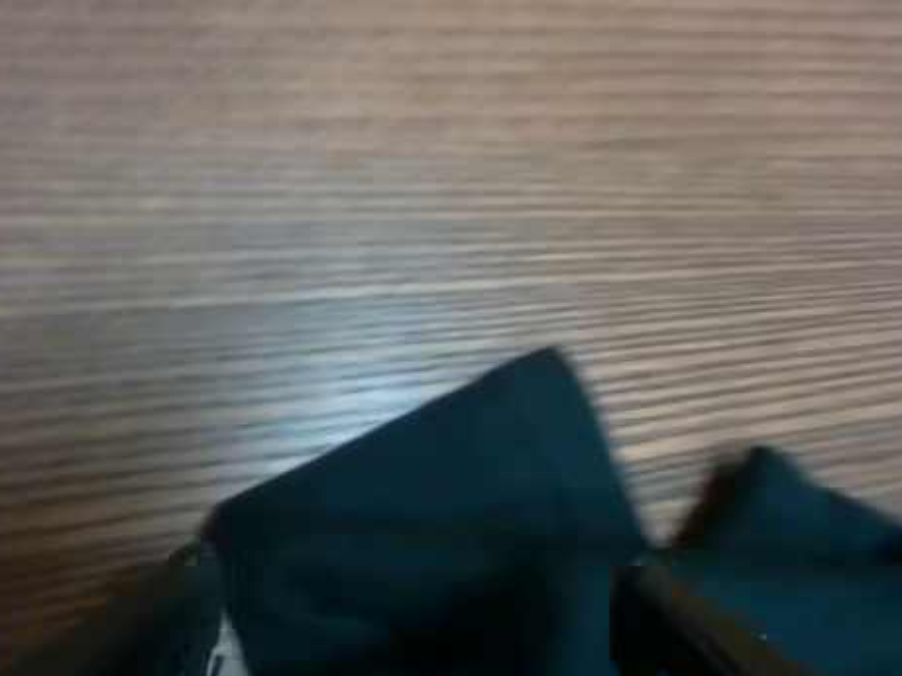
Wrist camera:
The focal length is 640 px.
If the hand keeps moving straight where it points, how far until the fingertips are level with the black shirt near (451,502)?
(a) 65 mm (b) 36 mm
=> b
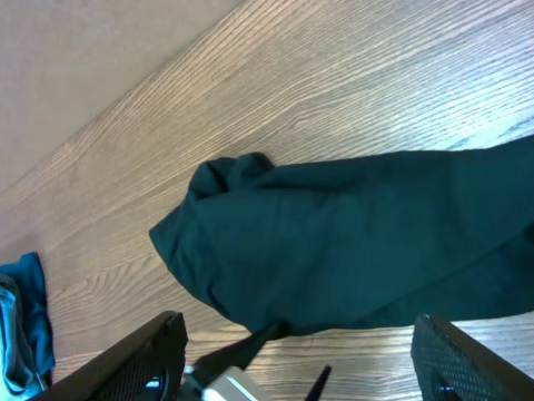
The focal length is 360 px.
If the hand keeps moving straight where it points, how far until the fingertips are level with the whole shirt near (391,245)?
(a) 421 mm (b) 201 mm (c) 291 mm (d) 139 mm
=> b
